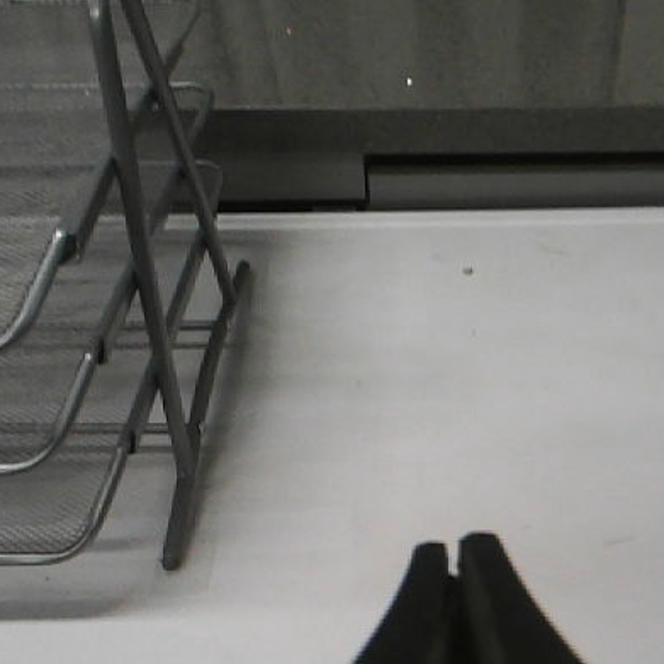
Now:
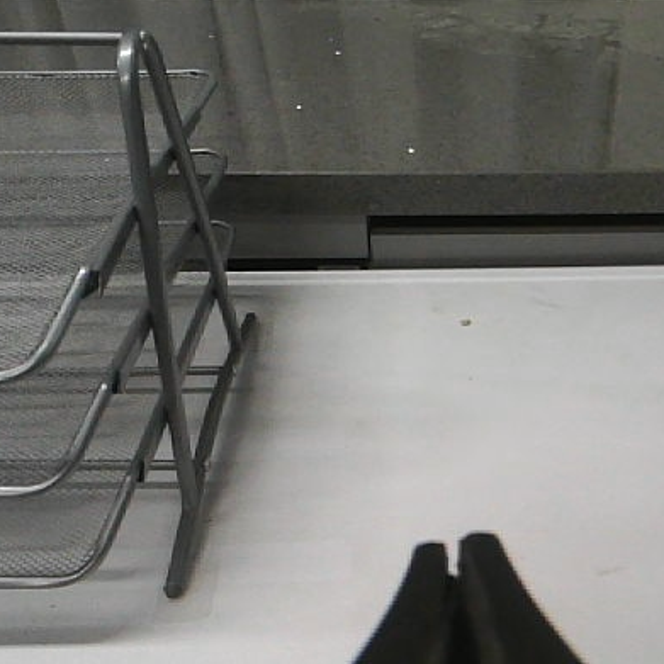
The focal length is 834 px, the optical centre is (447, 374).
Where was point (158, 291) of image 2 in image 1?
[143, 251]
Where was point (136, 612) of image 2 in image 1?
[134, 584]
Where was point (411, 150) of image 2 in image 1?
[410, 81]
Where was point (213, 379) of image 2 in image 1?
[206, 335]
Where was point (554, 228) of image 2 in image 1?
[561, 167]
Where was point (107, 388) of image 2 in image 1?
[92, 358]
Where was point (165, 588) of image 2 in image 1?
[162, 560]
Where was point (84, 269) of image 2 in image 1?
[60, 232]
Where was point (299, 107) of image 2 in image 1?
[290, 32]
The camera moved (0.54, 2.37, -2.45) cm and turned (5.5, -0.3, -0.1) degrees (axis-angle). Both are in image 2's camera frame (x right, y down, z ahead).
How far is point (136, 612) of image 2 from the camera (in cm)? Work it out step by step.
Same point in image 1: (134, 584)
Lens distortion: small
Without the rotation = (134, 584) rotated by (-5.5, 0.3, 0.1) degrees = (129, 670)
Shift in y = 670 - 612 = 58 px
Pixels from centre = 670 - 374 = 296 px
Depth = (focal length × move down - pixels from centre × move ahead) / shift = (834 × 2.37 - 296 × (-2.45)) / 58 = (1976.58 - (-725.2)) / 58 = 2701.78 / 58 = 46.6 cm
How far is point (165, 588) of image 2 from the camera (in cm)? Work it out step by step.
Same point in image 1: (162, 560)
Lens distortion: small
Without the rotation = (162, 560) rotated by (-5.5, 0.3, 0.1) degrees = (159, 645)
Shift in y = 645 - 588 = 57 px
Pixels from centre = 645 - 374 = 271 px
Depth = (focal length × move down - pixels from centre × move ahead) / shift = (834 × 2.37 - 271 × (-2.45)) / 57 = (1976.58 - (-663.95)) / 57 = 2640.53 / 57 = 46.3 cm
